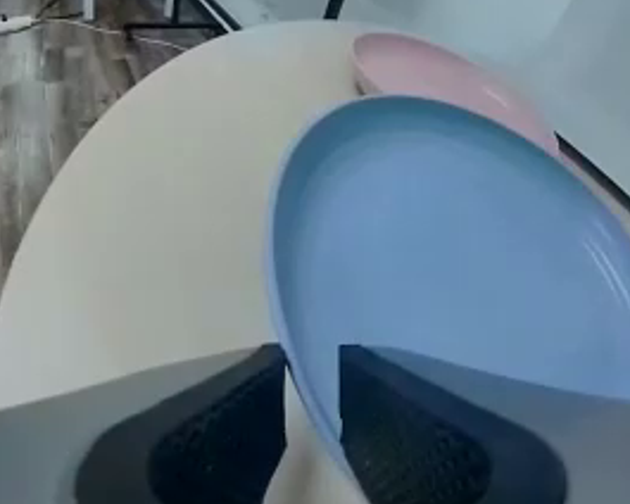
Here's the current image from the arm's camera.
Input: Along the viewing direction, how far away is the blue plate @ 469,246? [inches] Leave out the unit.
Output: 7.6
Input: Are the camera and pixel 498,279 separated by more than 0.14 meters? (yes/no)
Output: Yes.
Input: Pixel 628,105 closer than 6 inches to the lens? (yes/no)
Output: No.
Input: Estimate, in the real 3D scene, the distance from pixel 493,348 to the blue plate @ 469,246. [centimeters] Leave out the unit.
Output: 5.6
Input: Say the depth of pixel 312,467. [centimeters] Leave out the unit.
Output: 14.7
